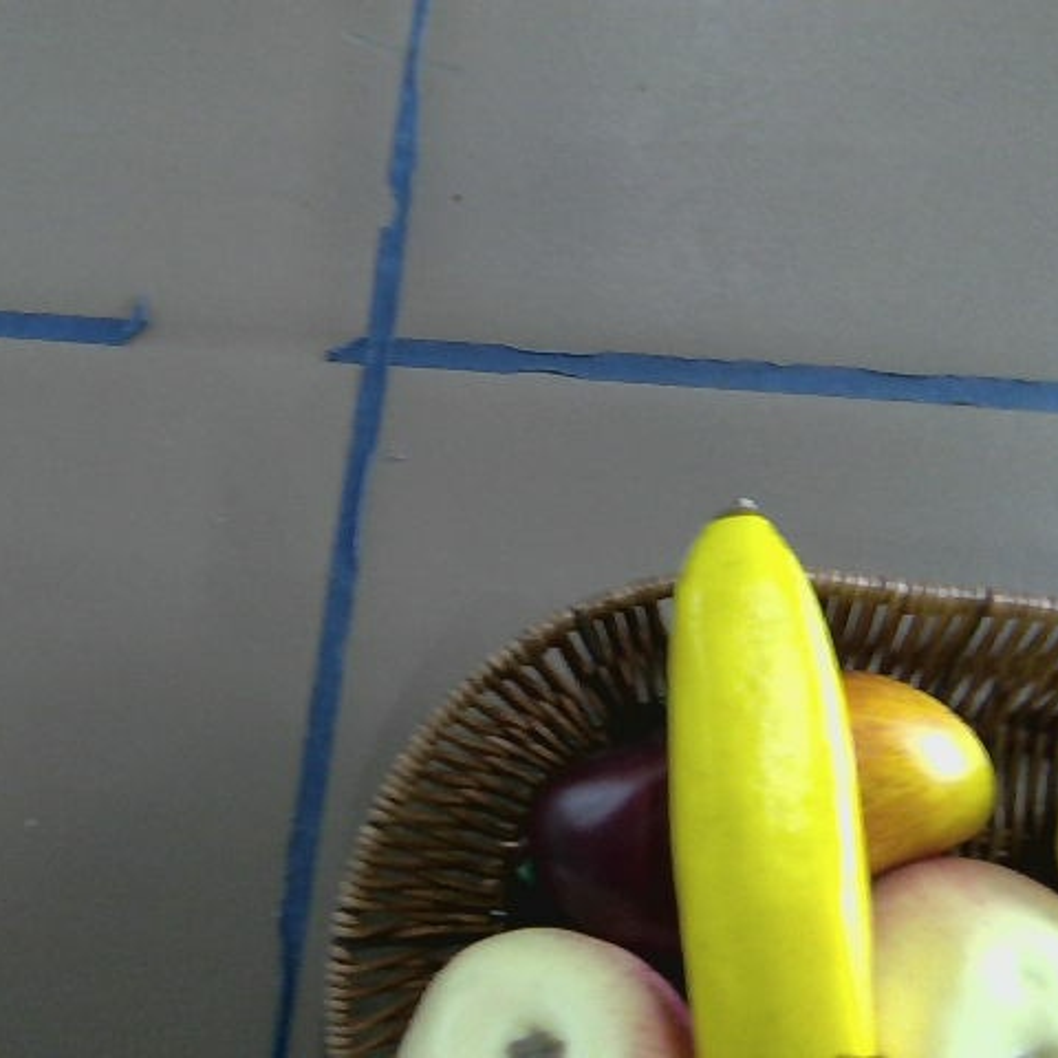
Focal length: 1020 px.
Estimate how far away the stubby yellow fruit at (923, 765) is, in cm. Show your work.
Physical span ≈ 4.2 cm
Edges: (913, 688), (936, 851)
Apparent span = √((936 − 913)² + (851 − 688)²) = 165 px
Distance from the camera = focal length × physical span / apparent span = 1020 × 4.2 / 165 = 26.0 cm
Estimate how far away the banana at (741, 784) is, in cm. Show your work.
Physical span ≈ 3.9 cm
Edges: (671, 791), (854, 774)
Apparent span = √((854 − 671)² + (791 − 774)²) = 184 px
Distance from the camera = focal length × physical span / apparent span = 1020 × 3.9 / 184 = 21.6 cm
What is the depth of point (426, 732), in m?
0.287
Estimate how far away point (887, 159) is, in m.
0.341
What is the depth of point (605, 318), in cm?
34.6
